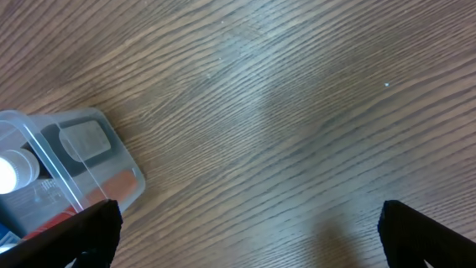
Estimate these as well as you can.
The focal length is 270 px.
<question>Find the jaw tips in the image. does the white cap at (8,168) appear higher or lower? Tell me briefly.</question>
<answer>In the image, the white cap at (8,168) appears higher than the jaw tips.</answer>
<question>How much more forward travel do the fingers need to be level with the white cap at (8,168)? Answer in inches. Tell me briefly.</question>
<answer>Around 3.5 inches to go.</answer>
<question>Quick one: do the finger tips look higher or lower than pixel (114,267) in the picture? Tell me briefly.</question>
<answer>In the picture, the finger tips appear higher than pixel (114,267).</answer>
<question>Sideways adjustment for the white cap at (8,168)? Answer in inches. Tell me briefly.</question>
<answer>About 6.8 inches left.</answer>
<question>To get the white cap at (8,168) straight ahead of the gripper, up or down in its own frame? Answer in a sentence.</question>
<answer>Move the gripper down.</answer>
